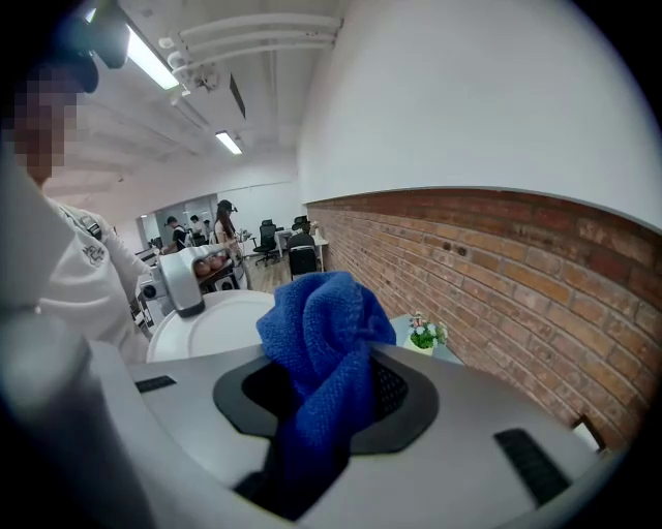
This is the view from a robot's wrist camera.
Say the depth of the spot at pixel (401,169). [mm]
529 millimetres
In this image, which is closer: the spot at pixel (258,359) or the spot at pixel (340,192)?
the spot at pixel (258,359)
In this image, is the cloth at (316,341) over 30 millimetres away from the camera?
yep
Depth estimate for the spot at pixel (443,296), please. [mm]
593 millimetres
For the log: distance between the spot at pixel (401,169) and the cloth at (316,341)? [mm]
671 millimetres
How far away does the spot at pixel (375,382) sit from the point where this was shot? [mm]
74 millimetres
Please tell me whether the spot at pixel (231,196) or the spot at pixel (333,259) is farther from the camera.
the spot at pixel (231,196)
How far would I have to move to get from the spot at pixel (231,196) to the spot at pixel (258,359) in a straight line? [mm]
5148 millimetres
